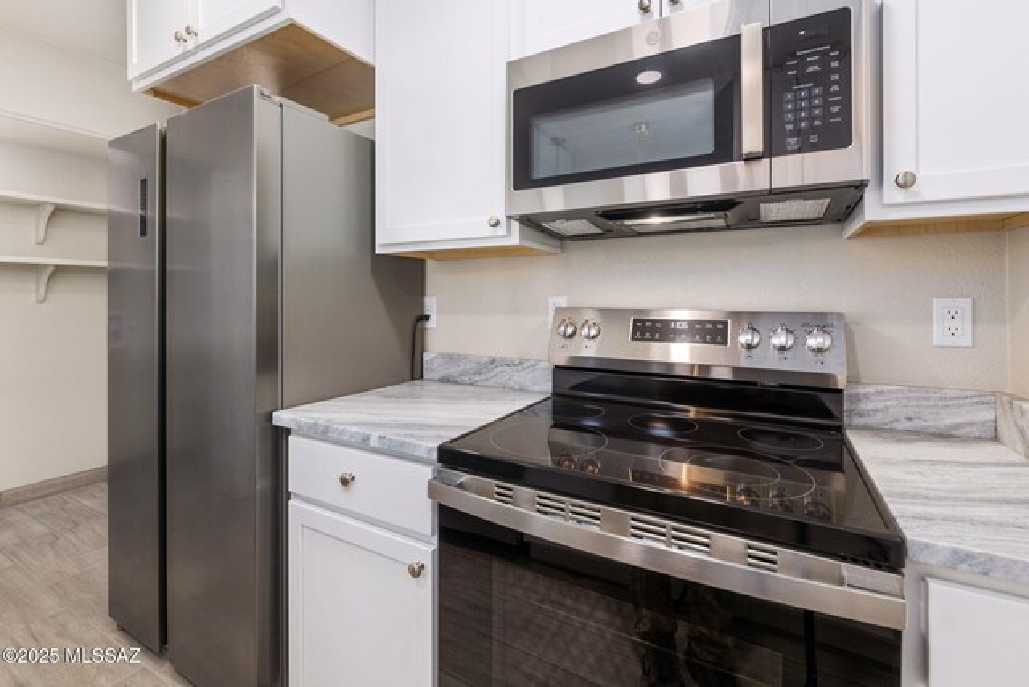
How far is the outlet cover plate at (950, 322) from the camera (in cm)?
115.9
